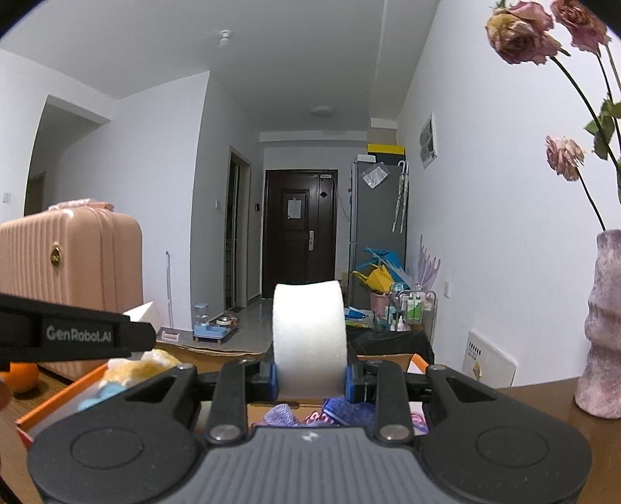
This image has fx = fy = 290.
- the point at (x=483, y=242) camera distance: 1.07 m.
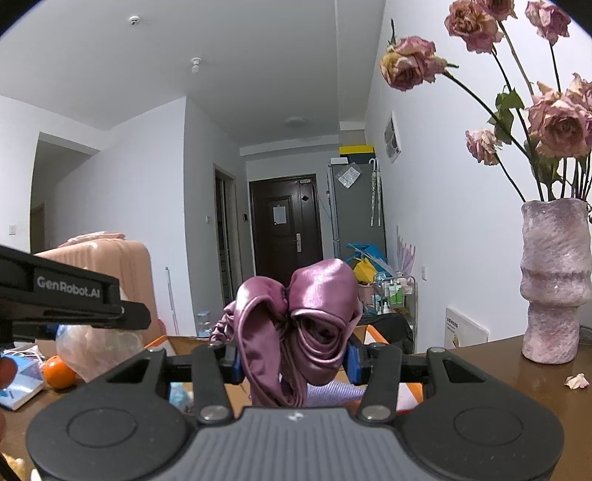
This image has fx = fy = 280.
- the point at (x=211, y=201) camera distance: 3.22 m.
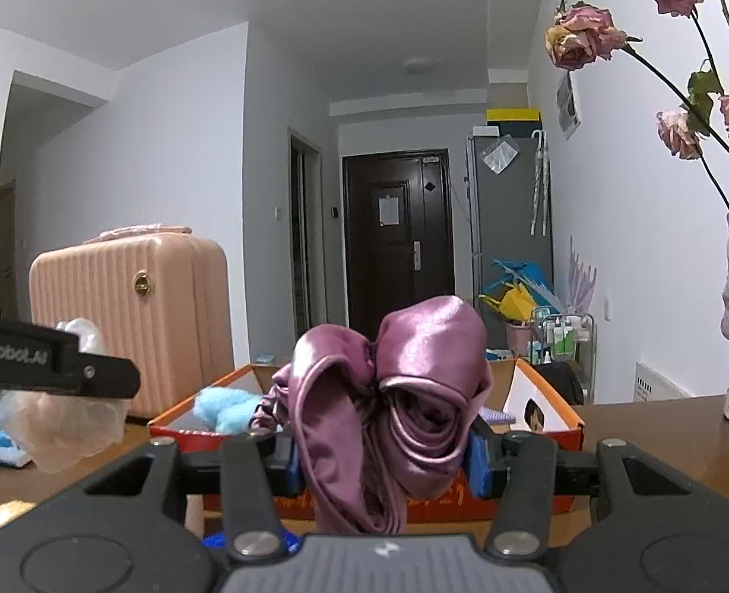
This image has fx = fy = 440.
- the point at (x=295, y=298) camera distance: 3.68 m.
